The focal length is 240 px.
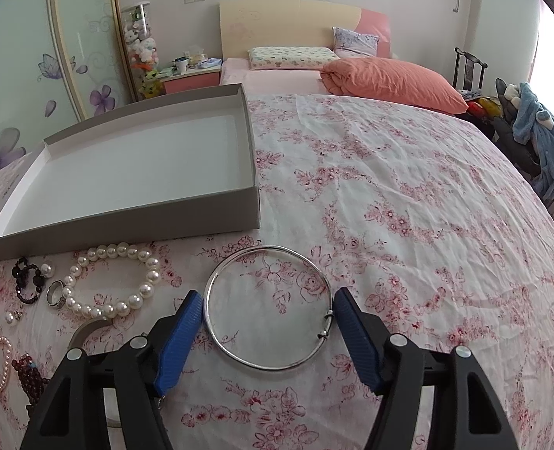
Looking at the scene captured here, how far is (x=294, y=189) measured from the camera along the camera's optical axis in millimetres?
179

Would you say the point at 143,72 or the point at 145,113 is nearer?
the point at 145,113

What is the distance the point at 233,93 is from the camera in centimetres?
26.2

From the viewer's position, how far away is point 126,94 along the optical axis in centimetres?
158.0

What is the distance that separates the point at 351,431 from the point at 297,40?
221.5cm

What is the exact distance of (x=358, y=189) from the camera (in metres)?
0.180

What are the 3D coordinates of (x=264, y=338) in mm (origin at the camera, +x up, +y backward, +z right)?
(-56, -109, -6)

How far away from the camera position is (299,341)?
0.356 feet

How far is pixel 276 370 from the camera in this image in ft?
0.324

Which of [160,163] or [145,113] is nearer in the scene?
[160,163]

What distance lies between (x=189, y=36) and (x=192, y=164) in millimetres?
2091

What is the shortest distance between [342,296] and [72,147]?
0.385 metres

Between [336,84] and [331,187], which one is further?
[336,84]

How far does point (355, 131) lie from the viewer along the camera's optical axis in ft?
0.799

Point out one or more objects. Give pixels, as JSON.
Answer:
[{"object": "thin silver bangle", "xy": [268, 307]}, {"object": "white pearl bracelet", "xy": [114, 280]}, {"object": "silver ring", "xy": [55, 291]}]

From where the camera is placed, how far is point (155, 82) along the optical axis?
1.529m

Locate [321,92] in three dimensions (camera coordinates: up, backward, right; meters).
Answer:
(0.708, -1.127, 0.240)

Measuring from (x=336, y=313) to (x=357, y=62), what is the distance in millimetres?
1201
